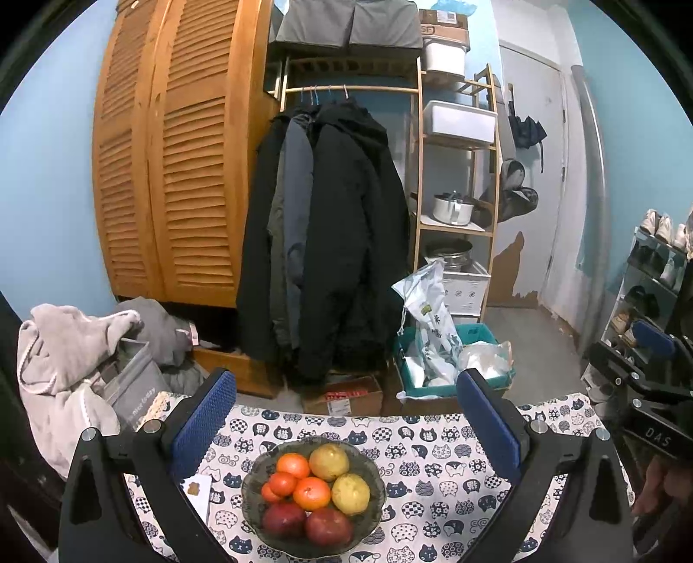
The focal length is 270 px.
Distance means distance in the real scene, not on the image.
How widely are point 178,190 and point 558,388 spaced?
72.83 inches

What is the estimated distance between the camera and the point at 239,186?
0.65 metres

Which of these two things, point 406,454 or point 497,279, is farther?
point 497,279

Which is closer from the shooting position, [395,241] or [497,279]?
[395,241]

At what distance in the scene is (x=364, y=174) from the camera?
0.65 meters

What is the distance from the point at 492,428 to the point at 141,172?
1.02 meters

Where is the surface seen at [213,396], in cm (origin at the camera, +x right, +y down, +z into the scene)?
(-5.0, 4.0, 8.8)

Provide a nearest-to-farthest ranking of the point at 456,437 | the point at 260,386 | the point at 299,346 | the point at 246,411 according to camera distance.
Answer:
the point at 456,437 → the point at 246,411 → the point at 299,346 → the point at 260,386

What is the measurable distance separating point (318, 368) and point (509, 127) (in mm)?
1098

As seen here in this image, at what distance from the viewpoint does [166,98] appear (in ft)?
1.71

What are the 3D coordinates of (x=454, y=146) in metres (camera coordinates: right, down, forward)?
(0.435, -0.577, 0.874)

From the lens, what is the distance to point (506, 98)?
1124 millimetres

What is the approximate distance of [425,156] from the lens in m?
0.99

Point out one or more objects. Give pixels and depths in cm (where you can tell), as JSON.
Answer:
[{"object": "small white card", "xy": [197, 492], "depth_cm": 33.1}, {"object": "cat-print tablecloth", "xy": [432, 458], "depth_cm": 43.0}, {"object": "wooden wardrobe", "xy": [173, 173], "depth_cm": 63.7}, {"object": "dark glass bowl", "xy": [377, 478]}, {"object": "shoe rack", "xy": [654, 277]}, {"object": "shelf rack", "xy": [454, 208], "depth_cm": 81.8}]

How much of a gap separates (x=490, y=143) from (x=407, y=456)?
898mm

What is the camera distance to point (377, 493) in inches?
13.60

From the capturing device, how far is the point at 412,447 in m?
0.45

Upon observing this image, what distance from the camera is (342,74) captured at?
0.84 meters
